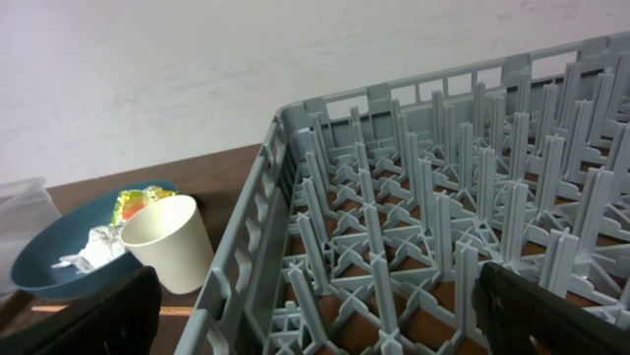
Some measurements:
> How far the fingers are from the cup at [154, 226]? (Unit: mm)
308 mm
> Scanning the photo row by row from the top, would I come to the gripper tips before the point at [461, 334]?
yes
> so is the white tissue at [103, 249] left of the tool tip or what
yes
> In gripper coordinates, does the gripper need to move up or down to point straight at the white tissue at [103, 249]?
down
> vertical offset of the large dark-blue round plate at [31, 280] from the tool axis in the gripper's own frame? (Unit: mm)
down: 194 mm
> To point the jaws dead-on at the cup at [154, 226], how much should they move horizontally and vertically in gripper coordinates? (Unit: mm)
left: 175 mm and down: 123 mm
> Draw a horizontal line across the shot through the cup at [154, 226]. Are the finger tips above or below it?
below
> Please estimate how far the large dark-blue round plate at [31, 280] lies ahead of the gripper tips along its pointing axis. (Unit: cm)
21 cm
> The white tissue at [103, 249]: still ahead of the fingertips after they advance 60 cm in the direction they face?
no
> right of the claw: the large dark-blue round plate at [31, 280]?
no
